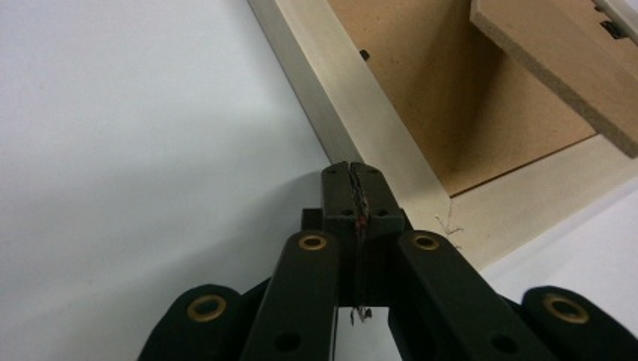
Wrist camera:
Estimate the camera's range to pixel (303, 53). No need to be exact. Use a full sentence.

Pixel (303, 53) sits 13 centimetres from the camera.

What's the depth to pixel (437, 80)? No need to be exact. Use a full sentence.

Pixel (437, 80) is at a depth of 17 centimetres.

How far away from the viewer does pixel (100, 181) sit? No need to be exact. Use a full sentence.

The distance from the camera to pixel (100, 181) comes out to 12 centimetres.

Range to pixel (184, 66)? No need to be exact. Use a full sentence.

Pixel (184, 66) lies at roughly 15 centimetres from the camera.

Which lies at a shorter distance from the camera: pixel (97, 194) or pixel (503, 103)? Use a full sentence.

Looking at pixel (97, 194) and pixel (503, 103), what sits nearer the lens is pixel (97, 194).

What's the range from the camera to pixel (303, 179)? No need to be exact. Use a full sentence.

Looking through the camera, pixel (303, 179) is about 14 centimetres away.

